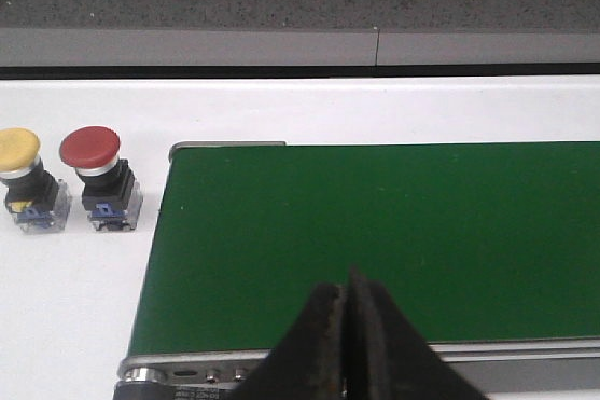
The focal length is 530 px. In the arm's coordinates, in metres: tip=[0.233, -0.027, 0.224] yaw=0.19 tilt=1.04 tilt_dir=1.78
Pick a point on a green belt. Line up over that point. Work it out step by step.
Green belt: pixel (432, 239)
Spot straight below the gripper: below the picture
Gap right in the picture ~ 0.053 m
Gap up in the picture ~ 0.136 m
Picture right, in the arm's axes = (cos(yaw), sin(yaw)) = (cos(0.19), sin(0.19)) = (0.982, 0.189)
Picture up, in the arm's axes = (-sin(yaw), cos(yaw)) = (-0.189, 0.982)
Move = gap right * picture right + gap up * picture up = 0.053 * (0.982, 0.189) + 0.136 * (-0.189, 0.982) = (0.026, 0.144) m
New position = tip + move = (0.233, -0.027) + (0.026, 0.144) = (0.259, 0.117) m
Length of the move = sqrt(0.026**2 + 0.144**2) = 0.146 m
Lined up to begin with (within 0.02 m)? 0.146 >= 0.02, so no
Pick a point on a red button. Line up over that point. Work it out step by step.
Red button: pixel (97, 165)
Spot straight below the gripper: below the picture
Gap right in the picture ~ -0.163 m
Gap up in the picture ~ 0.187 m
Picture right, in the arm's axes = (cos(yaw), sin(yaw)) = (cos(0.19), sin(0.19)) = (0.982, 0.189)
Picture up, in the arm's axes = (-sin(yaw), cos(yaw)) = (-0.189, 0.982)
Move = gap right * picture right + gap up * picture up = -0.163 * (0.982, 0.189) + 0.187 * (-0.189, 0.982) = (-0.195, 0.153) m
New position = tip + move = (0.233, -0.027) + (-0.195, 0.153) = (0.038, 0.126) m
Length of the move = sqrt((-0.195)**2 + 0.153**2) = 0.248 m
Lined up to begin with (within 0.02 m)? 0.248 >= 0.02, so no
